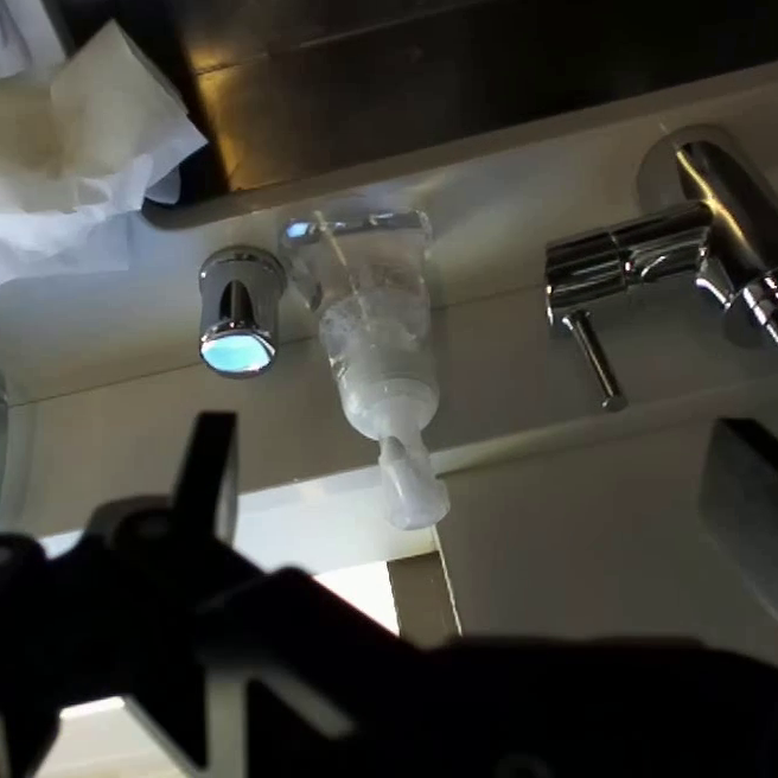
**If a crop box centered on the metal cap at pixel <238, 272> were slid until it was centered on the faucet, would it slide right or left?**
right

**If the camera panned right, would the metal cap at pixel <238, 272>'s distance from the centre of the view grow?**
yes

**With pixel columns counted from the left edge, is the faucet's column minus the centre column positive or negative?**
positive

